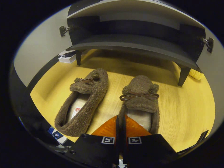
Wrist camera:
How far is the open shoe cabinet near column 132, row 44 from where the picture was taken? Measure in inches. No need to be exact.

7 inches.

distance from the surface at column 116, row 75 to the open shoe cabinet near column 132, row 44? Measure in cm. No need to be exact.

13 centimeters.

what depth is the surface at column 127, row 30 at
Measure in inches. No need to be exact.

12 inches.

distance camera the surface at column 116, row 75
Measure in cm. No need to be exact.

26 centimeters.

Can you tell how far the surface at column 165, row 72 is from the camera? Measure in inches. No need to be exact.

10 inches.

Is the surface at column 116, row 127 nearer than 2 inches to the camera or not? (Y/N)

N.

